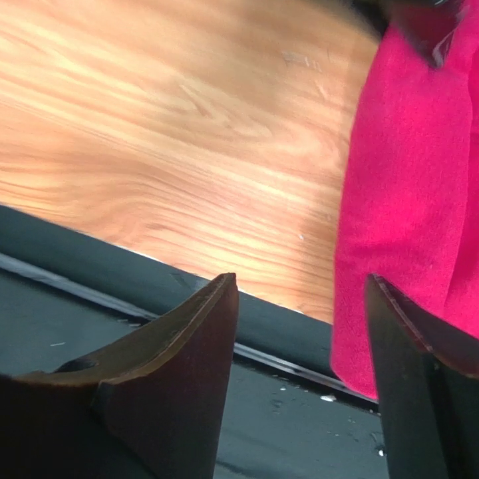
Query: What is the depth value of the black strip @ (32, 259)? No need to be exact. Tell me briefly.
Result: About 239 millimetres.
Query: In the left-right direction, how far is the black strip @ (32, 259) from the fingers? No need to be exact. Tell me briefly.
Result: I'd say 151 millimetres left.
